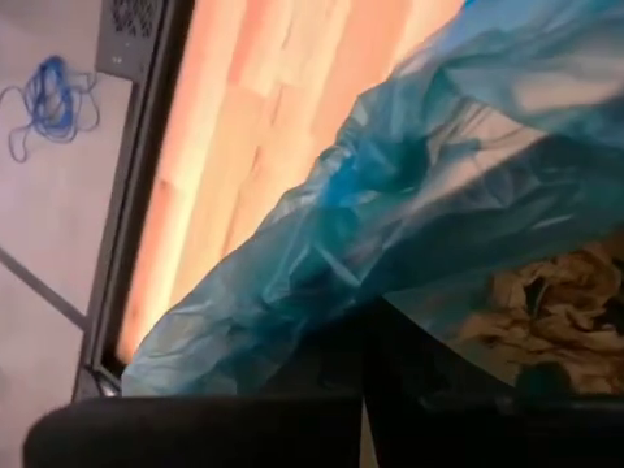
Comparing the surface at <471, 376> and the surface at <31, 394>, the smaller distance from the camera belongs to the surface at <471, 376>.
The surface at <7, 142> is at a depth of 1.9 m.
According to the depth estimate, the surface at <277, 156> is 0.3 m from the camera.
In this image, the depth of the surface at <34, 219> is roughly 1.9 m.
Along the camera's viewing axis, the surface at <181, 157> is 0.4 m out.
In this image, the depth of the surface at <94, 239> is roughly 1.7 m.
